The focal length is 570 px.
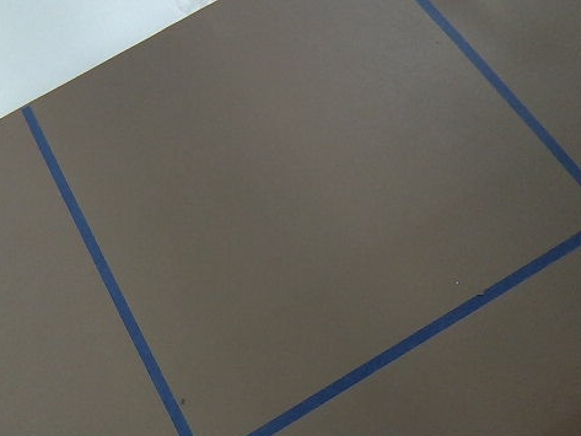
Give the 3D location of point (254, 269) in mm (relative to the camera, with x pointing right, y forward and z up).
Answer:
(-32, 505, -46)

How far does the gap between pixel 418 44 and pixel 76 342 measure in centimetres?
43.0

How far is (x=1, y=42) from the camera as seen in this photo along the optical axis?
0.677 metres

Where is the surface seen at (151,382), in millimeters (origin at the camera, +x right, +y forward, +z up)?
(-118, 474, -140)

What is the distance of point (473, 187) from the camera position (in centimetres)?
51.9

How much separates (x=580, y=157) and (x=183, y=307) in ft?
1.234

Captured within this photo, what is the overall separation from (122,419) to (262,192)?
0.769ft

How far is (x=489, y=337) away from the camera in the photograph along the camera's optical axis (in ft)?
1.542

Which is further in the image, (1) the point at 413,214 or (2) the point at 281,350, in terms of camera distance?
(1) the point at 413,214

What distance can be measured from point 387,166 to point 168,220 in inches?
8.20

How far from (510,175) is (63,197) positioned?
0.416 meters

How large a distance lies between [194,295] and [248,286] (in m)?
0.049

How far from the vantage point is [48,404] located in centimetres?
47.2

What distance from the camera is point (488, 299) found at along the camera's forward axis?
1.580ft

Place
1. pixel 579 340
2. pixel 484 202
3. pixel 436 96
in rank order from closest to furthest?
1. pixel 579 340
2. pixel 484 202
3. pixel 436 96

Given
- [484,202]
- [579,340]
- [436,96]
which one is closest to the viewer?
[579,340]

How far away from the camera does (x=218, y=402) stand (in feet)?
1.525

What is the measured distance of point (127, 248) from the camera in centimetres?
52.0

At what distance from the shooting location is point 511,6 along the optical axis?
587mm

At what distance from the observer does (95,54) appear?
0.673m

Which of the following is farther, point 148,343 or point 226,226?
point 226,226

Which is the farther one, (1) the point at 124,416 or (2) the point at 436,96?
(2) the point at 436,96

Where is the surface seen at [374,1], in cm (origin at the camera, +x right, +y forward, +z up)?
(8.5, 60.1, 22.1)
